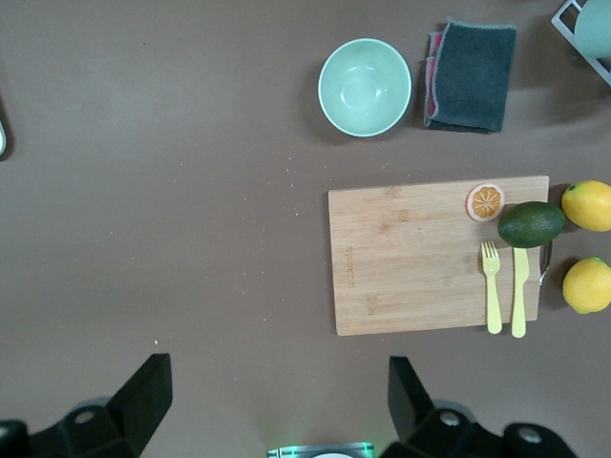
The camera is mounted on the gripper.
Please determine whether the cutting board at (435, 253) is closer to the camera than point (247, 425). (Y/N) Y
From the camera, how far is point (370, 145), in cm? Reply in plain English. The range from the camera to point (370, 145) is 54.1 cm.
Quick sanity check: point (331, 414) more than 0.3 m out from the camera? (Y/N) Y
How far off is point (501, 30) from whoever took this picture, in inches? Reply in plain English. Point (501, 30) is at a depth of 19.4 in.
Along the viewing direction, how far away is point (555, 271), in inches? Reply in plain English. The camera is separated from point (555, 271) by 23.1 in.
